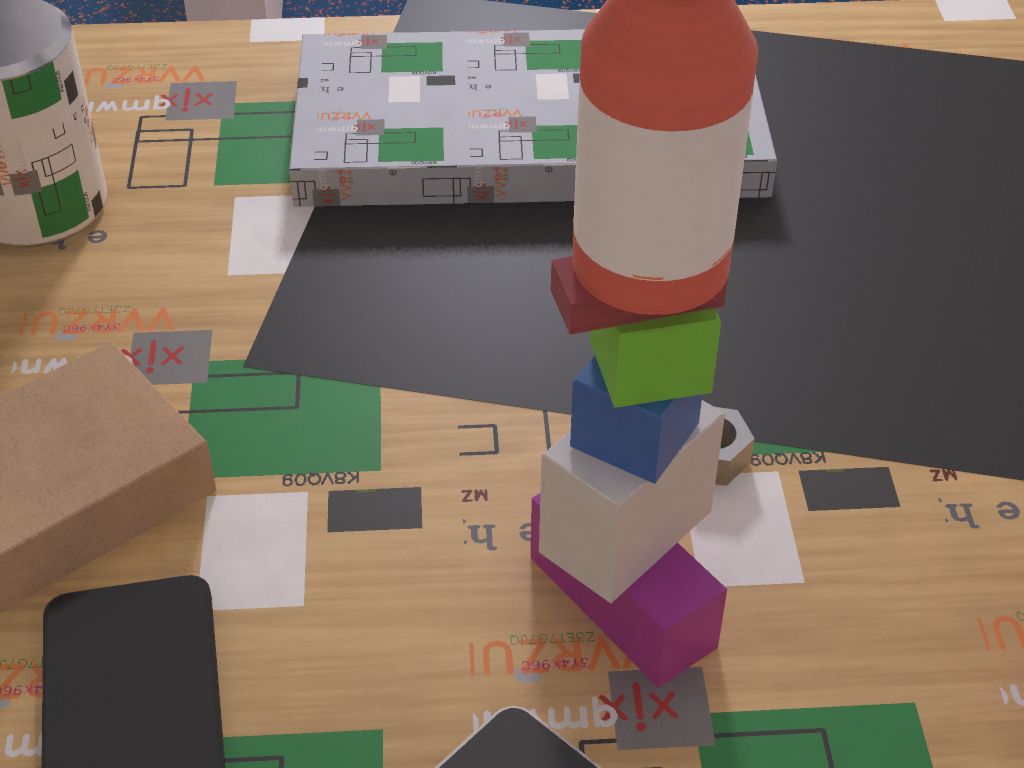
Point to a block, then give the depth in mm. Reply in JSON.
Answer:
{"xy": [623, 508], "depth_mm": 599}

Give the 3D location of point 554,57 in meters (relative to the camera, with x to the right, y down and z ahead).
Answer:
(0.024, -0.186, 0.926)

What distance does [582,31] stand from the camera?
94.5cm

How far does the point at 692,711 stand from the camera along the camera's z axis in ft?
2.128

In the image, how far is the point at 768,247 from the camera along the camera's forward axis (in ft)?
2.787

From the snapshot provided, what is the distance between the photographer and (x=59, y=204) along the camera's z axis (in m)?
0.832

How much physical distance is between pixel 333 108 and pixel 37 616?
341mm

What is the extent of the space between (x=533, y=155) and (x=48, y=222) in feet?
0.833

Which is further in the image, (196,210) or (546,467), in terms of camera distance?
(196,210)

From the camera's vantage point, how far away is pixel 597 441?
603mm

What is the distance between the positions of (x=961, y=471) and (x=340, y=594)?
286 millimetres

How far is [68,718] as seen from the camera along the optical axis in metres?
0.635

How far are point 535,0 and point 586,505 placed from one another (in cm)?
176.5

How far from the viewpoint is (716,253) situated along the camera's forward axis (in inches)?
20.88

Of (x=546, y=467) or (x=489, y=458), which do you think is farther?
(x=489, y=458)

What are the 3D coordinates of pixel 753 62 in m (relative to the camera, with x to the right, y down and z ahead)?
(0.073, -0.097, 0.489)

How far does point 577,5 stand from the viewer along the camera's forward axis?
2.268 metres

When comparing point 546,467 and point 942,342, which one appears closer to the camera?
point 546,467
